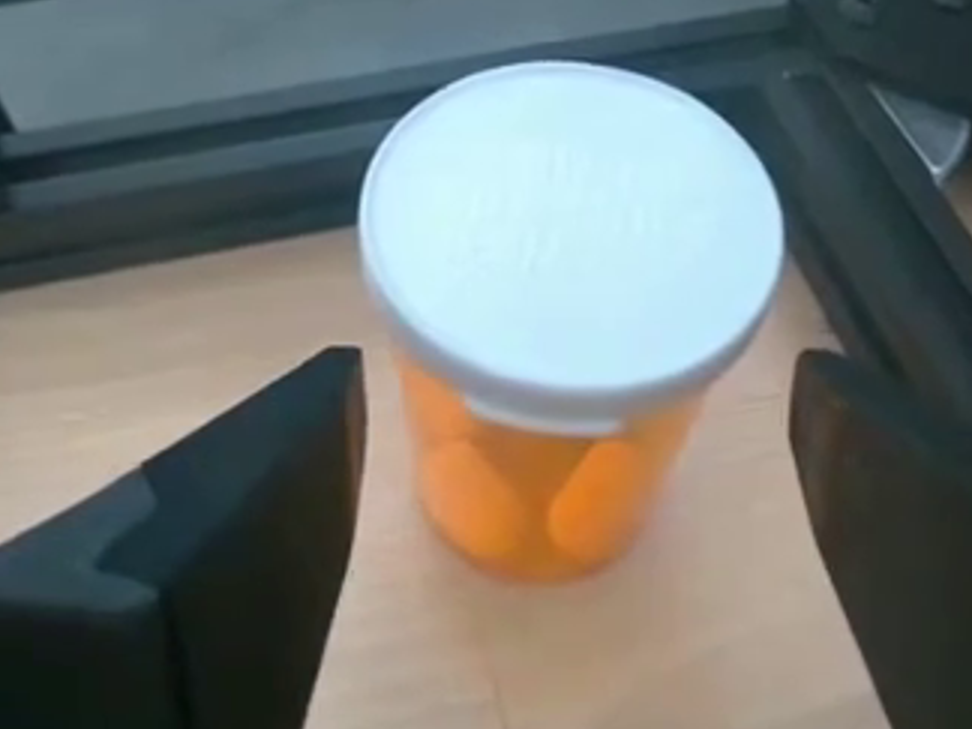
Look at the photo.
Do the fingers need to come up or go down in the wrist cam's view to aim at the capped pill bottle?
Up
